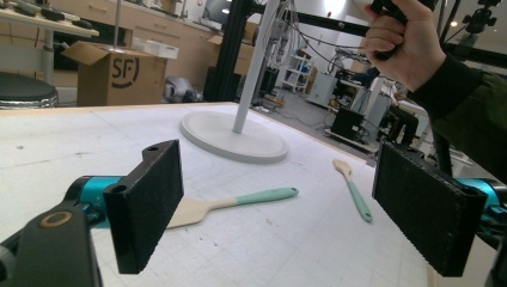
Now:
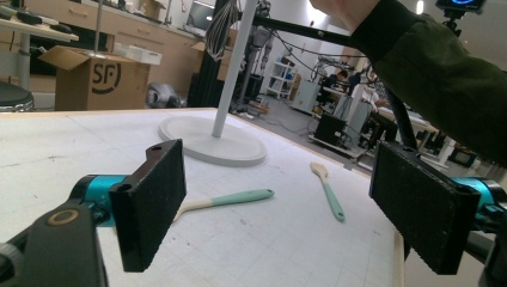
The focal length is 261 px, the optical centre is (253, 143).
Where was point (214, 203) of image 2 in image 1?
[239, 202]
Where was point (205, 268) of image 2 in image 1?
[233, 270]
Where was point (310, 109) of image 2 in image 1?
[326, 102]
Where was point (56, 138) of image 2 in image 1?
[82, 134]
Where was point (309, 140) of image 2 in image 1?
[325, 134]
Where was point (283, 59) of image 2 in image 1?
[299, 51]
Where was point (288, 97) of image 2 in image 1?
[304, 90]
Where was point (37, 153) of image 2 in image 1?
[65, 149]
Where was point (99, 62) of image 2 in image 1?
[119, 57]
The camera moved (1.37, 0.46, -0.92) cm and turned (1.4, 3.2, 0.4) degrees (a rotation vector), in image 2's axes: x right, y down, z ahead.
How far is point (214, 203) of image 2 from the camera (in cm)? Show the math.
Match in image 1: (239, 202)
Lens distortion: small
With the camera's turn undone = (239, 202) rotated by (-1.4, -3.2, -0.4) degrees = (225, 209)
Disparity in x = 225 - 214 = 11 px
Pixels from centre = 225 - 253 = -28 px
Depth = (focal length * move right - pixels from centre * move ahead) / disparity = (261 * 1.37 - (-28) * (-0.92)) / 11 = (357.57 - 25.76) / 11 = 331.81 / 11 = 30.2 cm
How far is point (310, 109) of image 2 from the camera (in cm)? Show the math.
Match in image 1: (326, 102)
Lens distortion: small
With the camera's turn undone = (326, 102) rotated by (-1.4, -3.2, -0.4) degrees = (310, 109)
Disparity in x = 310 - 310 = 0 px, too small to triangulate
Depth ≈ 476.4 cm
